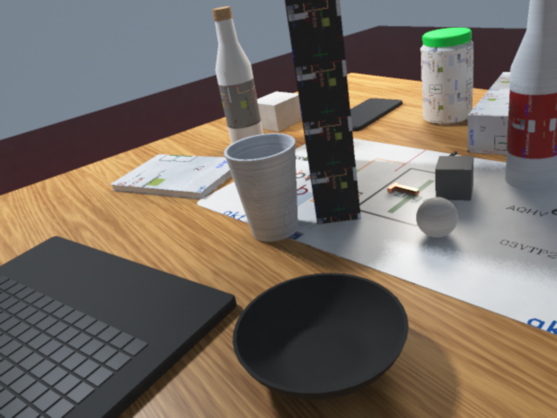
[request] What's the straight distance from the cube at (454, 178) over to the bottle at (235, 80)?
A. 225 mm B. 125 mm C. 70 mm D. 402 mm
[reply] D.
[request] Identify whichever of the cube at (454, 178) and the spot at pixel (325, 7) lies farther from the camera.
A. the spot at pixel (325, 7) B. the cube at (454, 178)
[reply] B.
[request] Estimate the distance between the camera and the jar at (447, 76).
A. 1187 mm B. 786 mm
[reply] B.
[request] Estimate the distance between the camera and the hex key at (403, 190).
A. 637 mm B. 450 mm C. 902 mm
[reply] A.
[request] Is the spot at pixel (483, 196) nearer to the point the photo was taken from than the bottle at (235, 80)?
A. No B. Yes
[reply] B.
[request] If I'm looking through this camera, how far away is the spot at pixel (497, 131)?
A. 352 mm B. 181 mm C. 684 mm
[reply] C.
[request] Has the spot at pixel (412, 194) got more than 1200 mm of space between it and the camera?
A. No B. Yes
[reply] A.
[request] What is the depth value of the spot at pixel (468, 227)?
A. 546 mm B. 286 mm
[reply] A.
